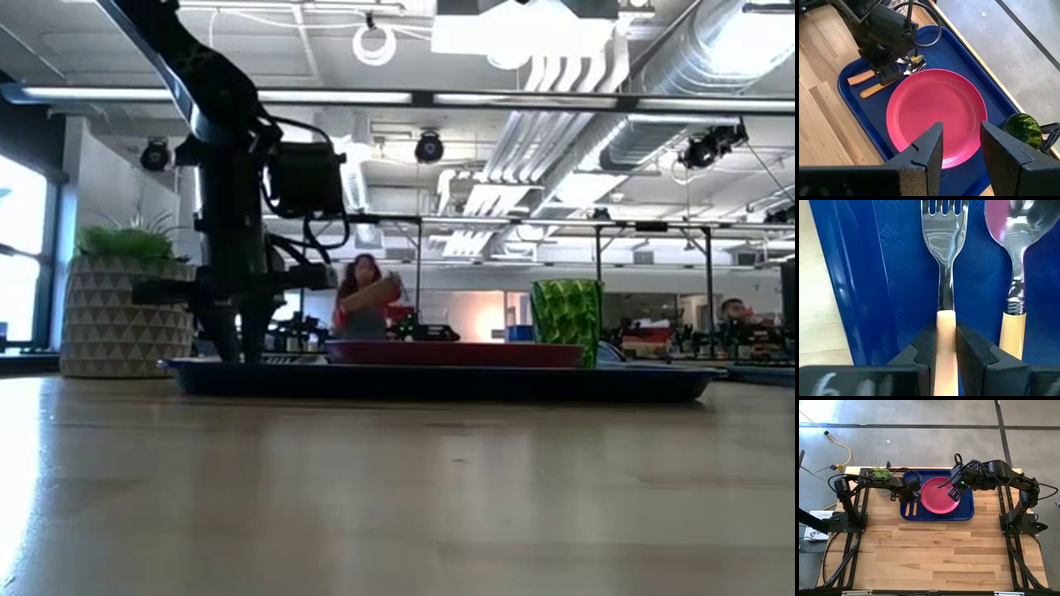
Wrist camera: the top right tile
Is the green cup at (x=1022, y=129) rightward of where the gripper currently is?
Yes.
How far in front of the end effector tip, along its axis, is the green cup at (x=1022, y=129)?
About 0.255 m.
